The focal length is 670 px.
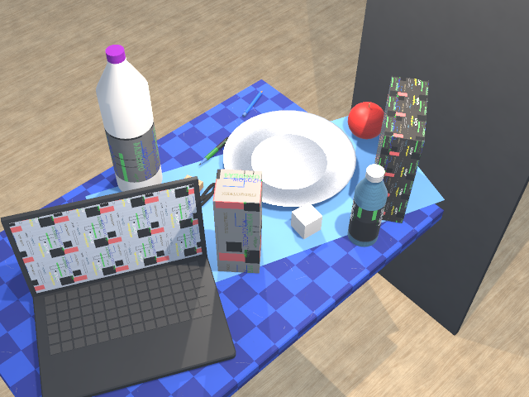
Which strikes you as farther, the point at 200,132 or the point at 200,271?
the point at 200,132

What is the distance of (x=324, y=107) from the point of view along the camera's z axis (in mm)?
2820

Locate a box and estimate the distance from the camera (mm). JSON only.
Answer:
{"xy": [402, 141], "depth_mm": 1101}

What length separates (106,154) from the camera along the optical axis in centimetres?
262.9

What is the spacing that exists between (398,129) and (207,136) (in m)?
0.448

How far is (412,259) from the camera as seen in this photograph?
208.9 cm

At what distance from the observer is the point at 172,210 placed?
42.91 inches

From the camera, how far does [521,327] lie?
215.4cm

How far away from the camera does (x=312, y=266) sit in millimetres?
1191

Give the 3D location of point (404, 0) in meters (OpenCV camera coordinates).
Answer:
(0.325, -0.460, 1.561)

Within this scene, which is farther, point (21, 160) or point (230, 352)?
point (21, 160)

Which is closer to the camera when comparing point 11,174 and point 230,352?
point 230,352

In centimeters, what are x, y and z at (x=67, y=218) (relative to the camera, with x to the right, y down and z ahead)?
(-30.4, 3.1, 103.7)

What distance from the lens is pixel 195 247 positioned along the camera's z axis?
1164mm

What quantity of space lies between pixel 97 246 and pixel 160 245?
0.341 feet

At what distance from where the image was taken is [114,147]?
1.200m

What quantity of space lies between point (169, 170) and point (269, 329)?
405 millimetres

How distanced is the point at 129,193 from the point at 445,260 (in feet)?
3.920
